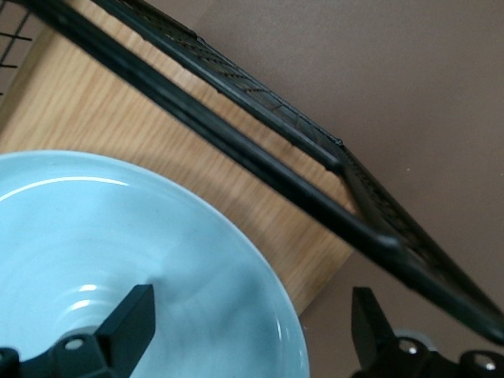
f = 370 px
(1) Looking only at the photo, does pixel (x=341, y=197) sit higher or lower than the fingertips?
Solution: In the photo, pixel (x=341, y=197) appears higher than the fingertips.
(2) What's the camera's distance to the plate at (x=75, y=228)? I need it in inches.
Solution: Approximately 6.0 inches.
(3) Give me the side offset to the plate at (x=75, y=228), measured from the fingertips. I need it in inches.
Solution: Roughly 2.9 inches left.
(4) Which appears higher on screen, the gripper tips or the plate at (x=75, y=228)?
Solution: The plate at (x=75, y=228) is higher in the image.
